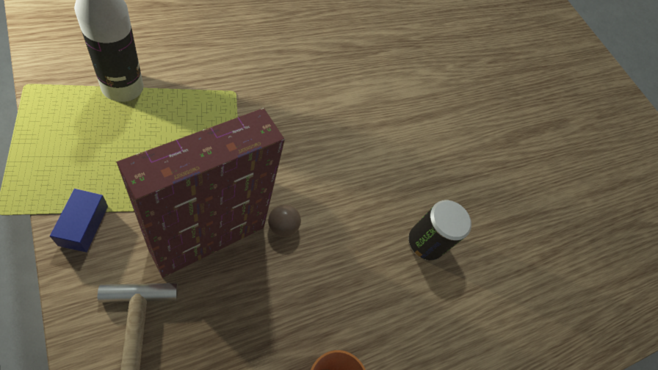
1. Estimate, in the real 3D scene, the distance from the ball at (284, 220) to the hammer at (136, 313).
A) 993 mm
B) 261 mm
C) 509 mm
B
2. Give me the depth of the surface at (180, 329).
A) 431 mm
B) 685 mm
B
3. is the box at (204, 189) closer than 300 mm to the camera
A) Yes
B) No
B
4. depth of the block at (79, 220)
A) 326 mm
B) 685 mm
C) 1441 mm
D) 3031 mm
B
5. Find the distance between the hammer at (136, 313) and the camera.
A) 380 mm
B) 659 mm
B
